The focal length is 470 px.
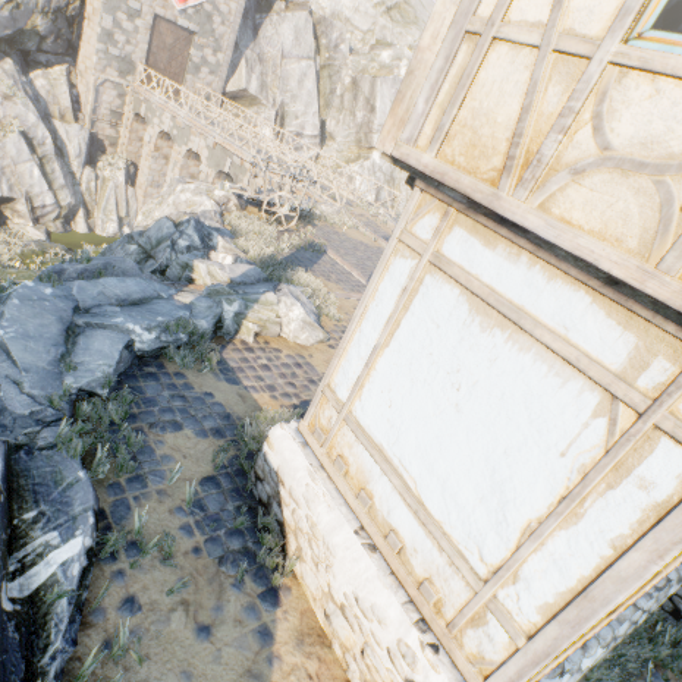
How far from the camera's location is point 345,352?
4.81m

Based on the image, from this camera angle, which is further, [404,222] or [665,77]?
[404,222]

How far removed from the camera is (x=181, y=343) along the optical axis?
24.0 ft

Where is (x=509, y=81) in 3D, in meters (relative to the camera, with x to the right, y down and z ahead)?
(1.14, -1.77, 3.30)

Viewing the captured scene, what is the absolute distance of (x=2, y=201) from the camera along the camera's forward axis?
24.0 m

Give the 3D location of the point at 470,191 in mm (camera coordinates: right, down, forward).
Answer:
(914, -1074, 3457)

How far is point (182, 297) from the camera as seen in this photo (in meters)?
8.34

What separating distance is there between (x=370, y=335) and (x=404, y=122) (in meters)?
1.87

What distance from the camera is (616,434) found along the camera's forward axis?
2.93 meters

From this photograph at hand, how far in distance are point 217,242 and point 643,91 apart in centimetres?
1003

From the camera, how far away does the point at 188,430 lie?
5989mm

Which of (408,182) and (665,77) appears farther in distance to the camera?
(408,182)

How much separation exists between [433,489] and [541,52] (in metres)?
3.22

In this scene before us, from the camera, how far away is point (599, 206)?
9.37 ft

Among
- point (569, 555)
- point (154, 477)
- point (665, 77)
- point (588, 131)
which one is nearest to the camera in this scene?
point (665, 77)

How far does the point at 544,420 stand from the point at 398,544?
1.77 metres

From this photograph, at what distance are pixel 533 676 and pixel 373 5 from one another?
44.2 m

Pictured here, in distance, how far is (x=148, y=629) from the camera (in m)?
3.86

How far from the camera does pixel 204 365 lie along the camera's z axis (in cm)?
717

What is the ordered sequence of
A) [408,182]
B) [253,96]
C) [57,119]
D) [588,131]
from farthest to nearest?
[253,96] > [57,119] > [408,182] > [588,131]

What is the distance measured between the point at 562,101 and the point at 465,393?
206 centimetres

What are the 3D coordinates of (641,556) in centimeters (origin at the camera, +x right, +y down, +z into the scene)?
(171, 123, 278)

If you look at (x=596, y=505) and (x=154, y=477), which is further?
(x=154, y=477)
